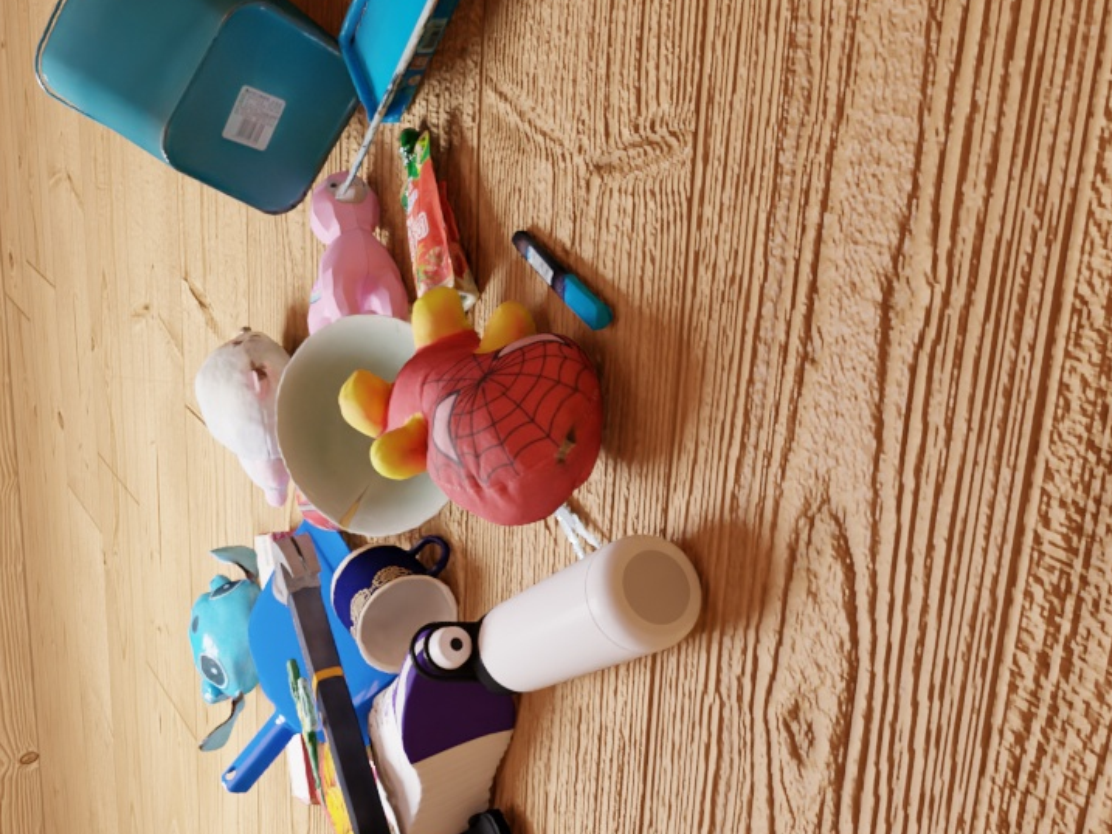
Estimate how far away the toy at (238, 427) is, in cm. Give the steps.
Edge pixels: (264, 333), (267, 504)
Physical size across the view ~ 16.8 cm
Apparent size = sqrt((267 - 264)**2 + (504 - 333)**2) = 171 px
Focal length ~ 1420 px
Depth = focal length * physical size / apparent size = 1420 * 16.8 / 171 = 139.5 cm
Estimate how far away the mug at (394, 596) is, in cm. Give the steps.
Edge pixels: (391, 544), (391, 674)
Physical size across the view ~ 10.6 cm
Apparent size = 674 - 544 = 130 px
Depth = focal length * physical size / apparent size = 1420 * 10.6 / 130 = 115.8 cm
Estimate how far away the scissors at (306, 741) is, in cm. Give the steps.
Edge pixels: (299, 667), (305, 802)
Physical size across the view ~ 11.2 cm
Apparent size = sqrt((305 - 299)**2 + (802 - 667)**2) = 135 px
Depth = focal length * physical size / apparent size = 1420 * 11.2 / 135 = 117.8 cm
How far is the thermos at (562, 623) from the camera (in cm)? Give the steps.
Edge pixels: (433, 664), (698, 575)
Physical size across the view ~ 17.9 cm
Apparent size = sqrt((698 - 433)**2 + (664 - 575)**2) = 280 px
Depth = focal length * physical size / apparent size = 1420 * 17.9 / 280 = 90.8 cm
